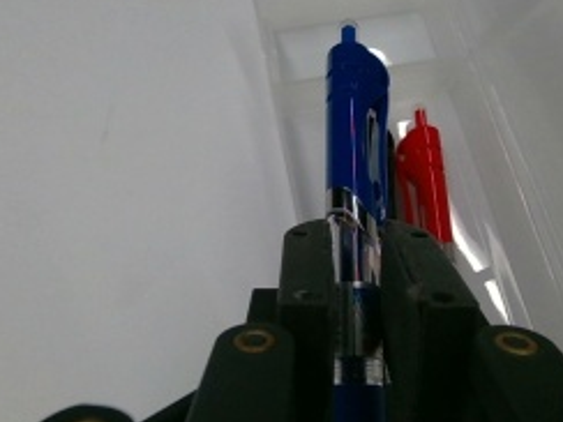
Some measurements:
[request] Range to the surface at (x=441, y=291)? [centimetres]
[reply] It's about 7.2 centimetres away.
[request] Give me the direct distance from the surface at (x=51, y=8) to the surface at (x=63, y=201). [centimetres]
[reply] Best guess: 9.1 centimetres.
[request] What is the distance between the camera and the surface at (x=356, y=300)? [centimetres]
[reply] Approximately 9.0 centimetres.
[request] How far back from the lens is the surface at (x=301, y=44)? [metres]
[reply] Roughly 0.204 metres from the viewpoint.
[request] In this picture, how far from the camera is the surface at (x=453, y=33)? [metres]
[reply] The camera is 0.202 metres from the surface at (x=453, y=33).
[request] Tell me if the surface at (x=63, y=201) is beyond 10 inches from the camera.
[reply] No.
